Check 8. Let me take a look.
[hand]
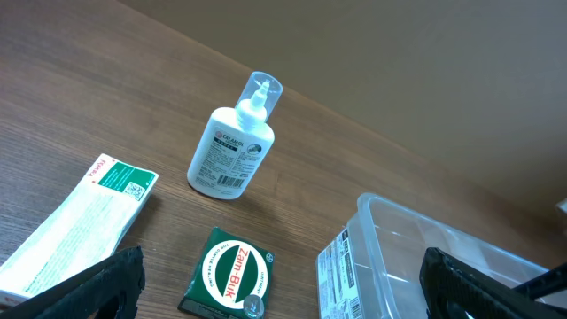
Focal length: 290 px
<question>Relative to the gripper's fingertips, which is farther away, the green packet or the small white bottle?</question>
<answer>the small white bottle</answer>
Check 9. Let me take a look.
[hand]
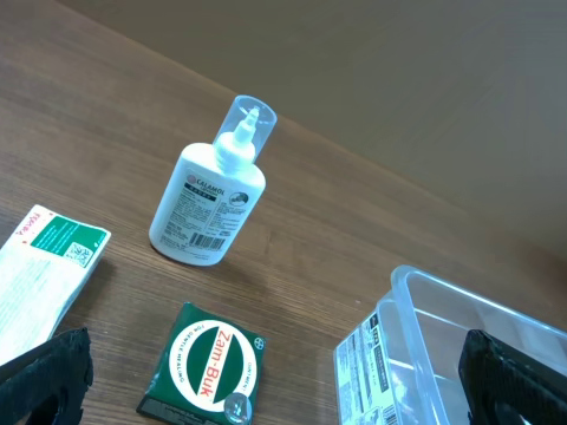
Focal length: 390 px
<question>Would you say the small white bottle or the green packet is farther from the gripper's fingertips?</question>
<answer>the small white bottle</answer>
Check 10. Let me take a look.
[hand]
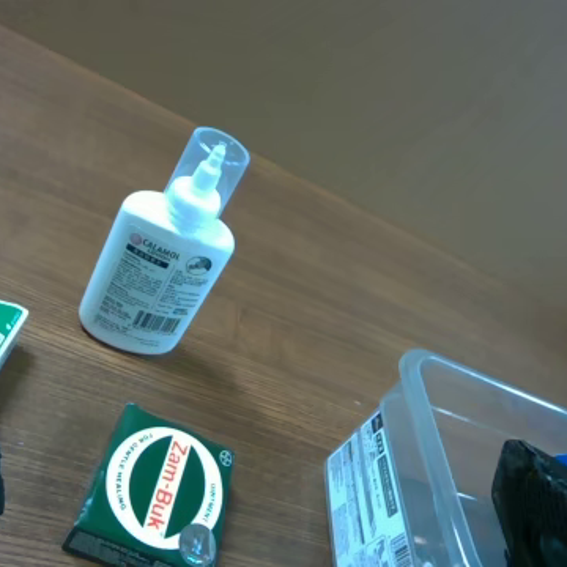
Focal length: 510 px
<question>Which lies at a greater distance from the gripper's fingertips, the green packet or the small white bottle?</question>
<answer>the small white bottle</answer>
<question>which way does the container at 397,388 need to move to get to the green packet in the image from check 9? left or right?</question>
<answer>left</answer>
